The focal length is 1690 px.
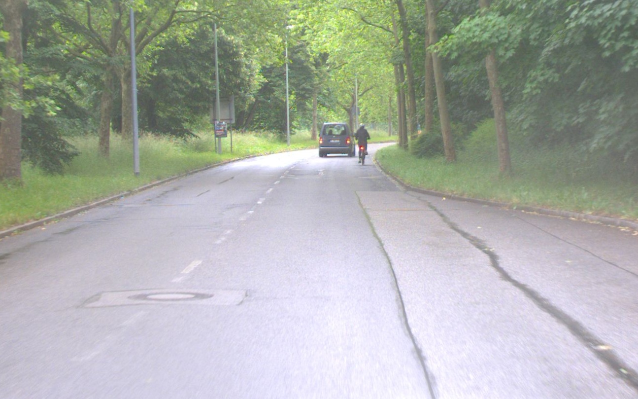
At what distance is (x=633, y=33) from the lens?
25.0 metres

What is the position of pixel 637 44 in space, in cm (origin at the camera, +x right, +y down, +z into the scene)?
(472, -228, 2486)

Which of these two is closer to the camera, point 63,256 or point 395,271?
point 395,271

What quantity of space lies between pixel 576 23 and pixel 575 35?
189 millimetres

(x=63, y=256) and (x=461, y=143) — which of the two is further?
(x=461, y=143)

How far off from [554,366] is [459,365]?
0.64m

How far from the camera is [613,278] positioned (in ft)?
56.7

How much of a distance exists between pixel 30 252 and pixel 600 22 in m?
9.14

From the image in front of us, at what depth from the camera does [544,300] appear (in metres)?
15.4

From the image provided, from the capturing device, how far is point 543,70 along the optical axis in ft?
111

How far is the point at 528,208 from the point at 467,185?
5799 mm

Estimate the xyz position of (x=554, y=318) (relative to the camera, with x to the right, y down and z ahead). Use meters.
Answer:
(1.95, 0.97, 13.93)

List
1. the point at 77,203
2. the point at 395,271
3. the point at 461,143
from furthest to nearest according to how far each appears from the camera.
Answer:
the point at 461,143
the point at 77,203
the point at 395,271

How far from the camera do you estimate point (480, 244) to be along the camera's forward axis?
22.8 m

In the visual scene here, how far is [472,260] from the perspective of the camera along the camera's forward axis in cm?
1987

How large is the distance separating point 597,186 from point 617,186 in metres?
1.69

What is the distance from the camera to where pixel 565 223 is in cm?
2607

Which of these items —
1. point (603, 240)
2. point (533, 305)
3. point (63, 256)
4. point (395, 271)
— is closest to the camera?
point (533, 305)

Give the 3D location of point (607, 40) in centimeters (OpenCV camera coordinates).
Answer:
(463, -253, 2692)

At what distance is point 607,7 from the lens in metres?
27.6

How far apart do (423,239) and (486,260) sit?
3654 mm

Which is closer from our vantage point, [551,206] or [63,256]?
[63,256]

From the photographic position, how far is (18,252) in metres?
22.6
